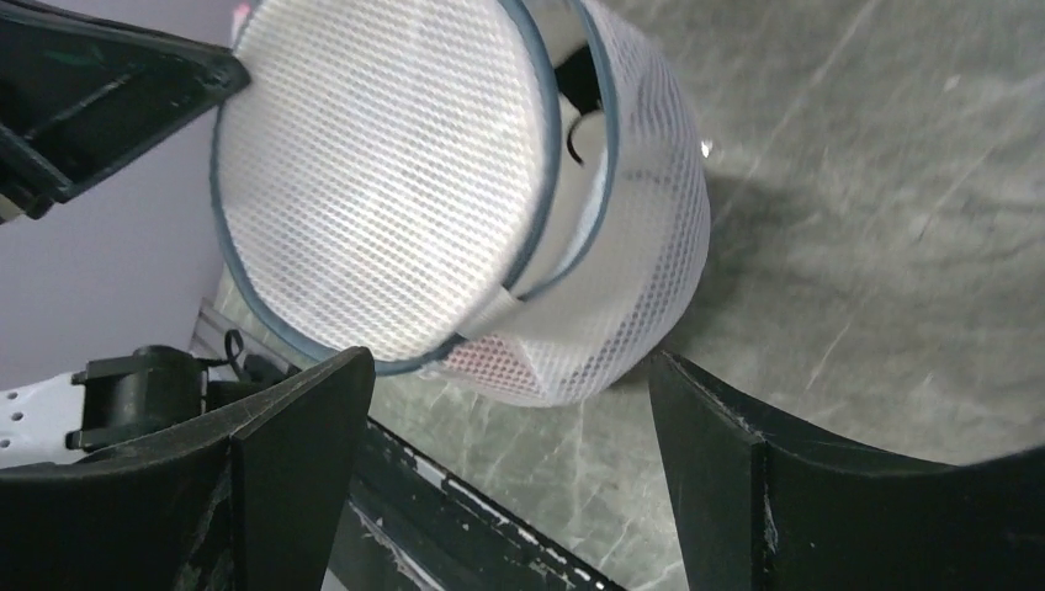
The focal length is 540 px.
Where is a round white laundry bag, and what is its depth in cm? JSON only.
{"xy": [462, 214], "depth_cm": 18.8}
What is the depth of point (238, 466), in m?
0.081
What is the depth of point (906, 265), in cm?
20.7
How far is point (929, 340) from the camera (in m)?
0.198
